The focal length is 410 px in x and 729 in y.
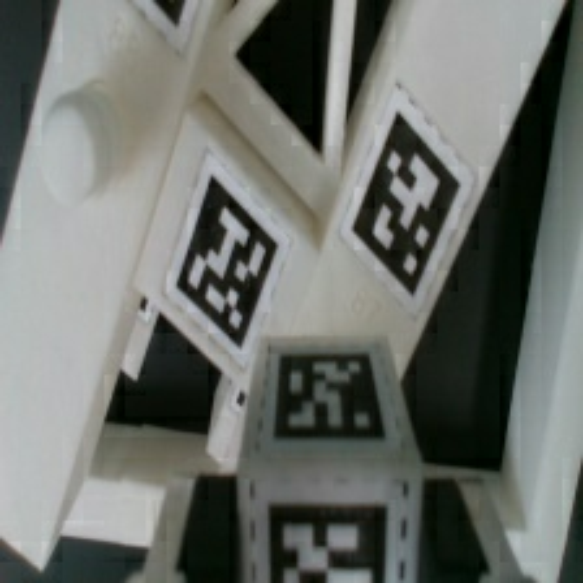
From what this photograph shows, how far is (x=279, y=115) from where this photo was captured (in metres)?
0.109

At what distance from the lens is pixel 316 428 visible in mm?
69

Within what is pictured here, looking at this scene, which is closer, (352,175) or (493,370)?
(352,175)

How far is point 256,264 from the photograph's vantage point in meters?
0.107

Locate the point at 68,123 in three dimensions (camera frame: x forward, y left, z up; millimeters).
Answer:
(85, 47, 19)

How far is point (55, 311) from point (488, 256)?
191 millimetres

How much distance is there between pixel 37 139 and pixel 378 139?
0.082 m

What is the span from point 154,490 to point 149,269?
0.359 ft

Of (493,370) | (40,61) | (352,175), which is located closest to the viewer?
(352,175)

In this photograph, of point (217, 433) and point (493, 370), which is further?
point (493, 370)

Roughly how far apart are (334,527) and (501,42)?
77mm

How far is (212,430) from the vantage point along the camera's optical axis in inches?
7.69

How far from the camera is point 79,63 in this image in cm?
9.7

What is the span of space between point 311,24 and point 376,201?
10.4cm

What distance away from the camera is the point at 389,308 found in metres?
0.109

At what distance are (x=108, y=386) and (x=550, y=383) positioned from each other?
0.192m

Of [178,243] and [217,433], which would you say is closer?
[178,243]

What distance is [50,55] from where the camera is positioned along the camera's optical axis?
0.315ft

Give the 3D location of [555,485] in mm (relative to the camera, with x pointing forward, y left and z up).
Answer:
(201, -127, -54)

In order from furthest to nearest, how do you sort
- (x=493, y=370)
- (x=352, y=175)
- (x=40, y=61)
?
(x=493, y=370), (x=40, y=61), (x=352, y=175)

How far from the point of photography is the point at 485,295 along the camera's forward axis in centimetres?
21.4

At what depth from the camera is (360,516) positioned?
0.209 ft

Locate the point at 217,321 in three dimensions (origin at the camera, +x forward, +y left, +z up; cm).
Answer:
(11.0, 2.1, -0.5)
